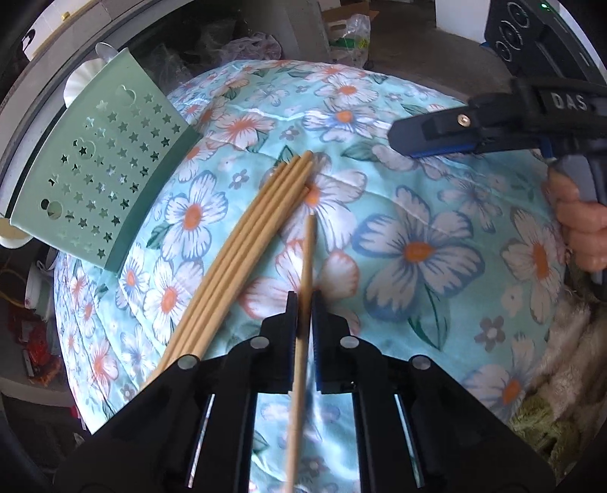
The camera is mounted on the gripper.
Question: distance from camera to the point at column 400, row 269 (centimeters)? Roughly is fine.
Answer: 11 centimeters.

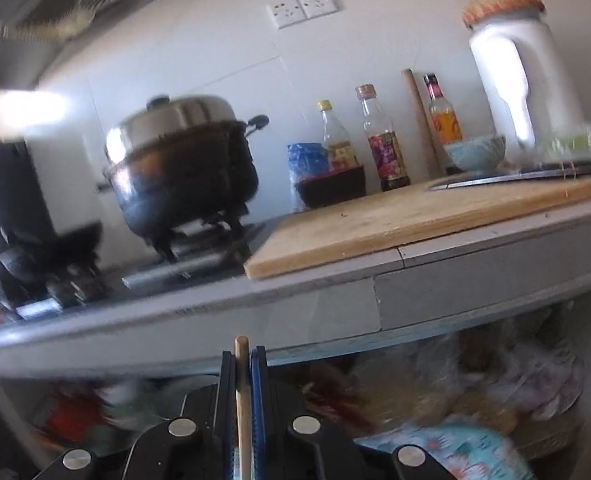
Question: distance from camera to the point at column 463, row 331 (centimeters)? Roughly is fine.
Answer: 64 centimeters.

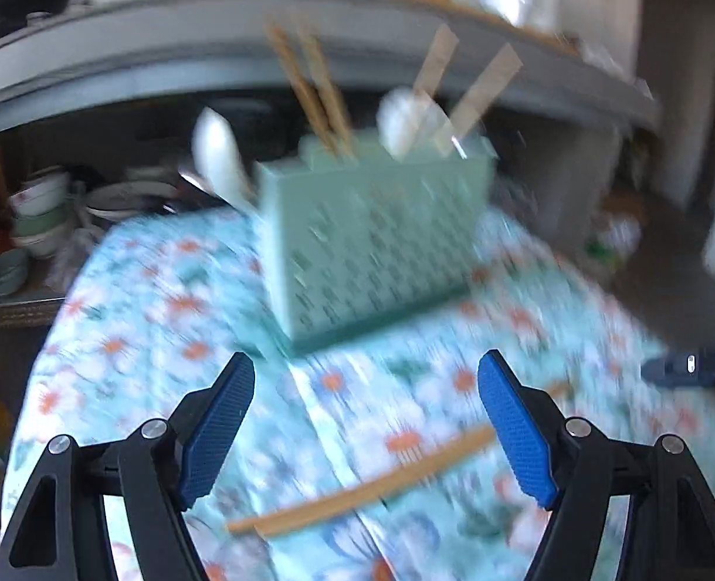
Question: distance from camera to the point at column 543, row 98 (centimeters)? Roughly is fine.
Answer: 46 centimeters.

